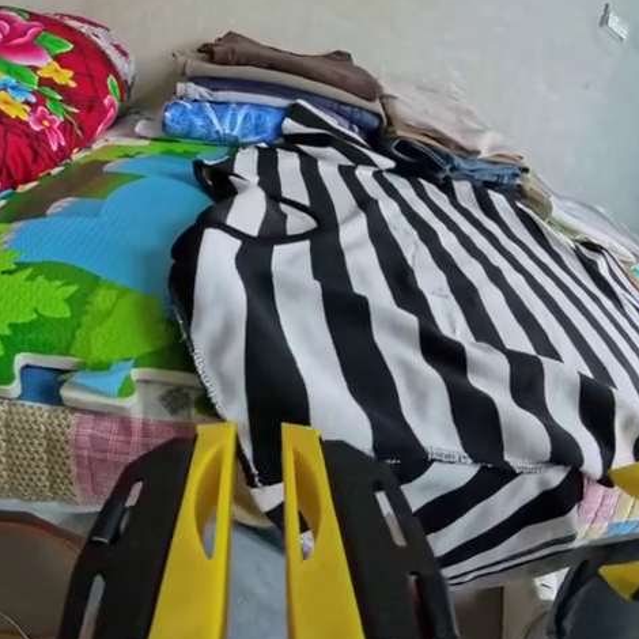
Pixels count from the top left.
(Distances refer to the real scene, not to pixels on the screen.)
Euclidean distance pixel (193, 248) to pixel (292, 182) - 32.3 centimeters
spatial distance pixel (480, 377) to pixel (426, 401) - 5.9 centimeters
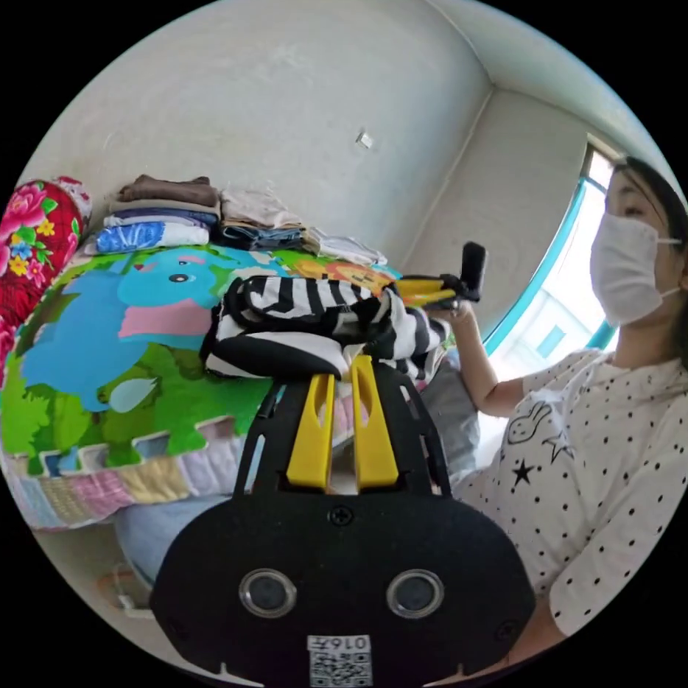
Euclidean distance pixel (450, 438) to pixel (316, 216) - 127.4 centimeters
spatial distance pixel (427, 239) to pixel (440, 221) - 21.9 centimeters
